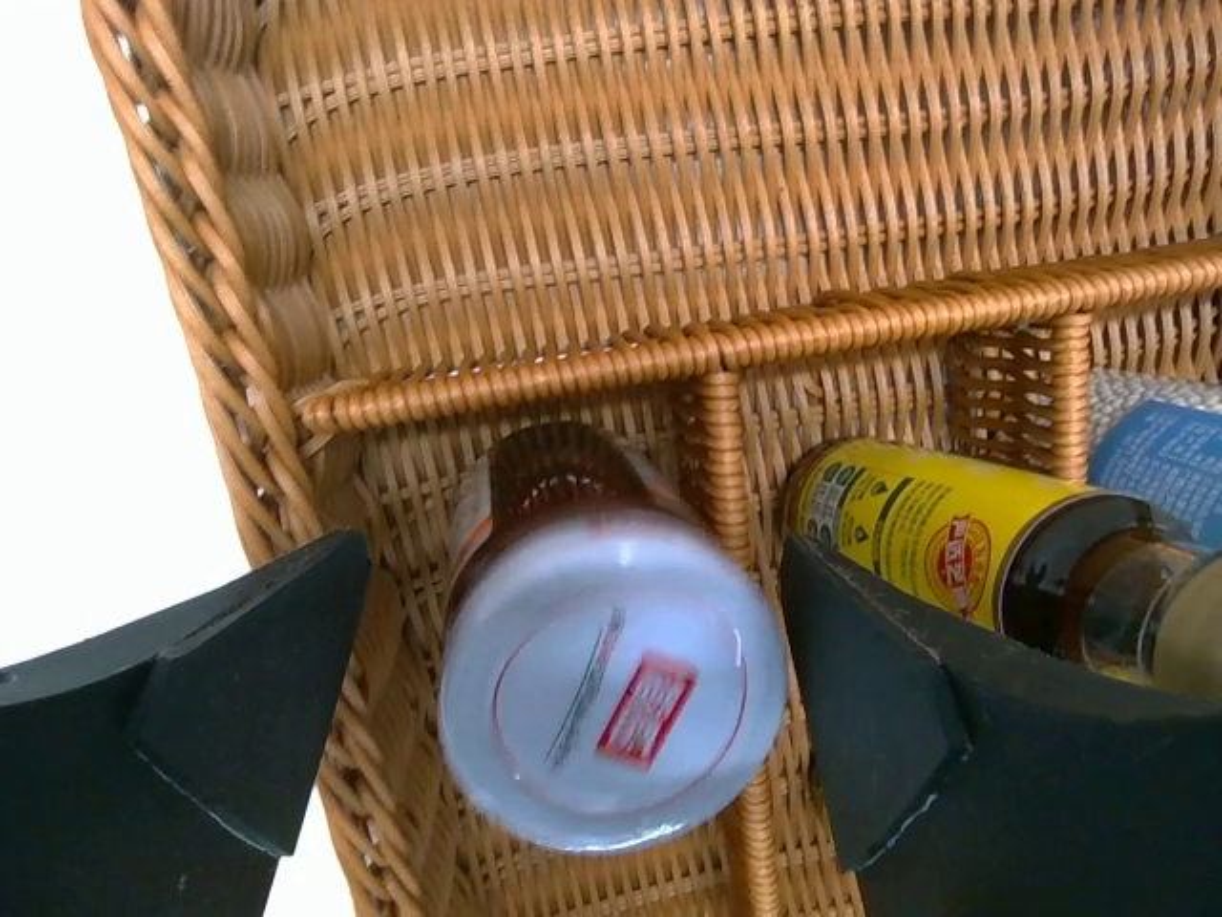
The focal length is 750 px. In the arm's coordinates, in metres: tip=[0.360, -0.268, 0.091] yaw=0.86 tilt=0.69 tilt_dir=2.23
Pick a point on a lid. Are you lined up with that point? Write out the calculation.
Lid: pixel (617, 673)
Going straight down, the gripper lands at: (569, 550)
Error right in the picture ≈ 0.005 m
Error up in the picture ≈ -0.013 m
Picture right, in the arm's axes = (cos(yaw), sin(yaw)) = (cos(0.86), sin(0.86)) = (0.652, 0.758)
Picture up, in the arm's axes = (-sin(yaw), cos(yaw)) = (-0.758, 0.652)
Move = error right × picture right + error up × picture up = 0.005 × (0.652, 0.758) + (-0.013) × (-0.758, 0.652) = (0.013, -0.005) m
Target = tip + move = (0.360, -0.268) + (0.013, -0.005) = (0.373, -0.273) m
Length of the move = √(0.013² + (-0.005)²) = 0.014 m
Lined up (within 0.02 m)? 0.014 < 0.02, so yes
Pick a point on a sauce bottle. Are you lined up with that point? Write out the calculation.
Sauce bottle: pixel (1079, 572)
Going straight down, the gripper lands at: (569, 550)
Error right in the picture ≈ 0.075 m
Error up in the picture ≈ 0.008 m, after correcting for the viewing angle (in raw pixels, the point is below the landing spot)
Picture right, in the arm's axes = (cos(yaw), sin(yaw)) = (cos(0.86), sin(0.86)) = (0.652, 0.758)
Picture up, in the arm's axes = (-sin(yaw), cos(yaw)) = (-0.758, 0.652)
Move = error right × picture right + error up × picture up = 0.075 × (0.652, 0.758) + 0.008 × (-0.758, 0.652) = (0.043, 0.062) m
Target = tip + move = (0.360, -0.268) + (0.043, 0.062) = (0.403, -0.206) m
Length of the move = √(0.043² + 0.062²) = 0.075 m
Lined up (within 0.02 m)? 0.075 ≥ 0.02, so no
